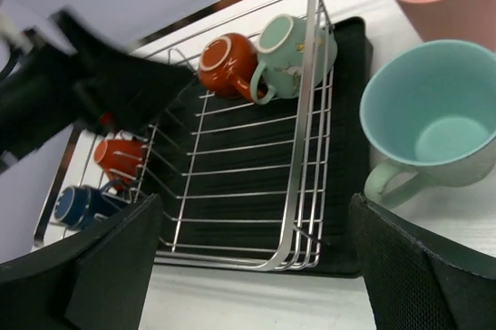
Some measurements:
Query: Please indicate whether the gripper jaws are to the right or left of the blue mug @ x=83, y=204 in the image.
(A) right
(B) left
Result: A
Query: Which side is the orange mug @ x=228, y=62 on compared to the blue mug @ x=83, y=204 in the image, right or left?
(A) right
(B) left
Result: A
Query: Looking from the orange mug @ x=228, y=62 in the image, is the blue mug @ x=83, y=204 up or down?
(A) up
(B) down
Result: B
